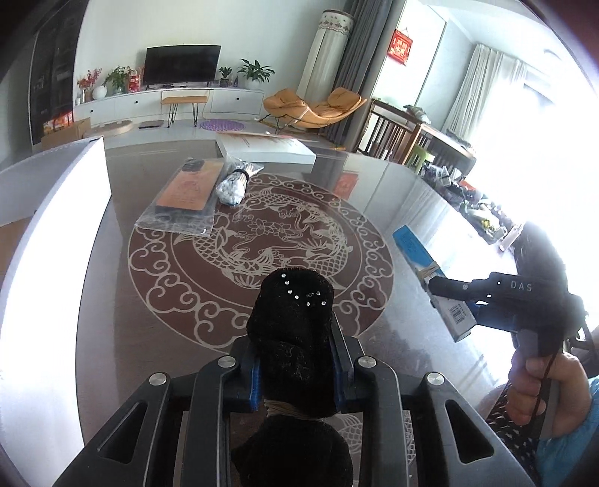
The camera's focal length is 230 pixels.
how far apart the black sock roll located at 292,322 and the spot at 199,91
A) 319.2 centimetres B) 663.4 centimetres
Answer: A)
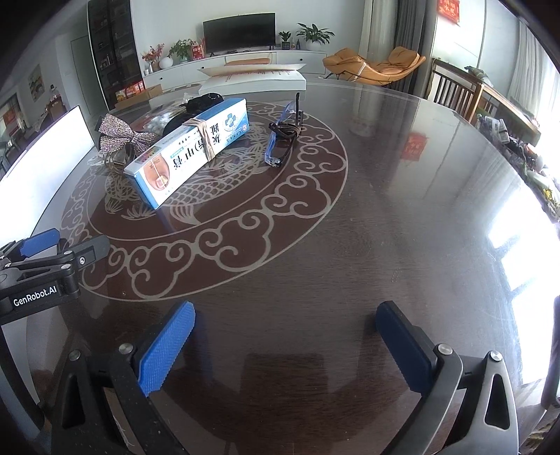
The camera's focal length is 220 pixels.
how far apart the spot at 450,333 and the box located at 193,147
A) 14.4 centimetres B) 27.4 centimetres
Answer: B)
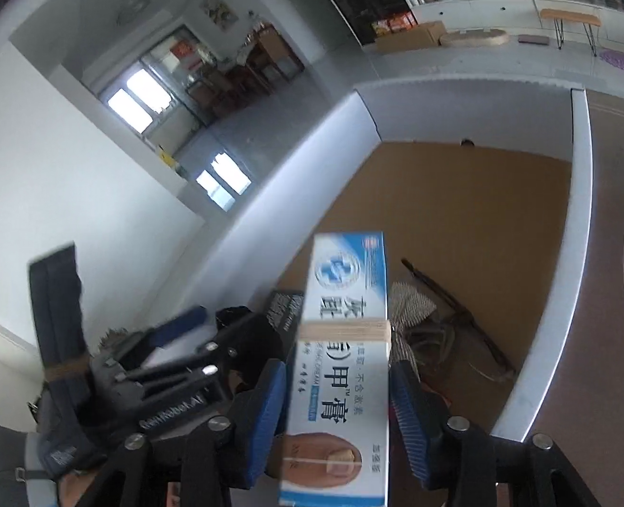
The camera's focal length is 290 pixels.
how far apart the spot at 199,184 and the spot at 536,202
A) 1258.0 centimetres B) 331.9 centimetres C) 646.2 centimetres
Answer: B)
